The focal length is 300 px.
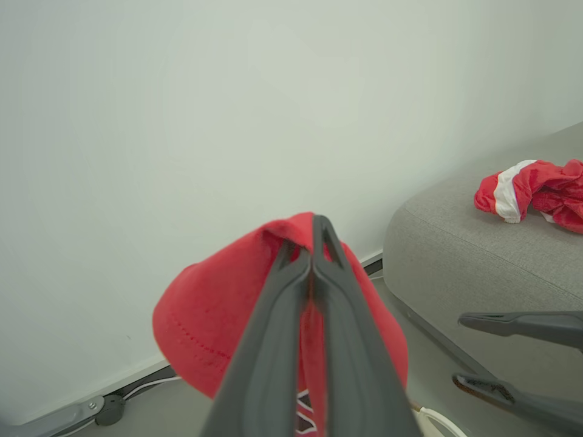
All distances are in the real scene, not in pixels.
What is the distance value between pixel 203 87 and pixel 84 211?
0.274m

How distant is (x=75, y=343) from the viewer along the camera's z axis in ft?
1.780

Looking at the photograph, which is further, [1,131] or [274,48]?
[274,48]

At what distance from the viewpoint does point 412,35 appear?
24.22 inches

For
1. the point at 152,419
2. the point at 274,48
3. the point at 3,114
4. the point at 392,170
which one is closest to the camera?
the point at 3,114

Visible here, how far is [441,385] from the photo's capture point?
1.871ft

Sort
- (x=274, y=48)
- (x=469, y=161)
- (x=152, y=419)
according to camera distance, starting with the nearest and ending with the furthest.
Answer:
(x=274, y=48) < (x=152, y=419) < (x=469, y=161)

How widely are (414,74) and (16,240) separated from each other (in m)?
0.818

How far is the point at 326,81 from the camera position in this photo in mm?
574

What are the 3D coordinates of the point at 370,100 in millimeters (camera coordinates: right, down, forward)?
(175, -261, 642)

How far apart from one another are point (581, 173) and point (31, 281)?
83.9 centimetres

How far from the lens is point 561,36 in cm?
83.9

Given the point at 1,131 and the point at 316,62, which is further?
the point at 316,62

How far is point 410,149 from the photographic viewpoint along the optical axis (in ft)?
2.500

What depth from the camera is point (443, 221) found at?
20.98 inches

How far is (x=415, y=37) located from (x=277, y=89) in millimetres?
347

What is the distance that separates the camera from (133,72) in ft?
1.394

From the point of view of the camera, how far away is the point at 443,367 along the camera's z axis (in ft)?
1.973

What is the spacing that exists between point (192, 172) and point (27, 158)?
0.753 ft

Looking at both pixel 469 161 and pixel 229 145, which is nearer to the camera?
pixel 229 145

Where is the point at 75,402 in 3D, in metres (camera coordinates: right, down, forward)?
(-0.427, 0.363, 0.579)

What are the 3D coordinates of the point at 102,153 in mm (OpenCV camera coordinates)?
(-289, -100, 449)

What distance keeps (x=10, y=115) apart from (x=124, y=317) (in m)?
0.382
